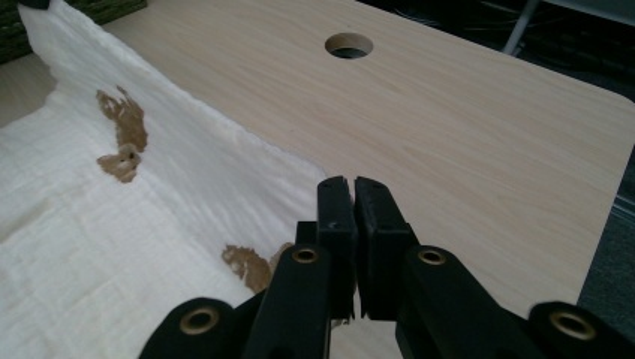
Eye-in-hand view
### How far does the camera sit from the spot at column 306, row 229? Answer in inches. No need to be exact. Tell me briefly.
It's about 3 inches away.

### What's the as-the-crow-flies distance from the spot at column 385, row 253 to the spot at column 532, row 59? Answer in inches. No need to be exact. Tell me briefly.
That's roughly 68 inches.

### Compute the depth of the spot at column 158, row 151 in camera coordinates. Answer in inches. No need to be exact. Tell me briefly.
It's about 9 inches away.

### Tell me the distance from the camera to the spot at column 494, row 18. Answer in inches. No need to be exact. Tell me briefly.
Approximately 58 inches.

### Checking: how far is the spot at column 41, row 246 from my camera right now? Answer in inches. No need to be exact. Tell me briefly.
Depth: 8 inches.

